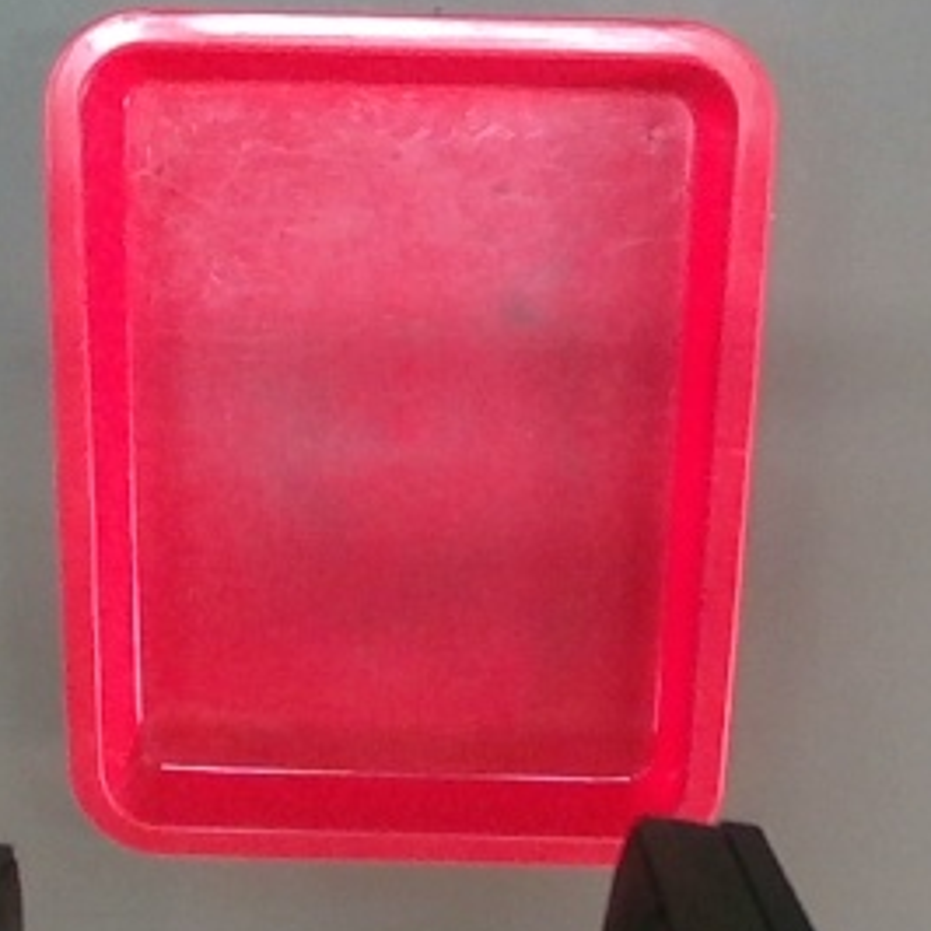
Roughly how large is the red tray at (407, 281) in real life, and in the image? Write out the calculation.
Physical size ≈ 33.1 cm
Opposite edges: (399, 855), (412, 19)
Size in pixels = √((412 − 399)² + (855 − 19)²) = 836 px
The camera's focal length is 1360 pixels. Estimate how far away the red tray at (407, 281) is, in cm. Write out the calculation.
Depth = focal length × physical size ÷ size in pixels = 1360 × 33.1 ÷ 836 = 53.8 cm
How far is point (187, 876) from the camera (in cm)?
59.2
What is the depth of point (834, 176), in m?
0.520
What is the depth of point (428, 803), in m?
0.569
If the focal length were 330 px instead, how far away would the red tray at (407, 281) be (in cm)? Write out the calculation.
Depth = focal length × physical size ÷ size in pixels = 330 × 33.1 ÷ 836 = 13.1 cm
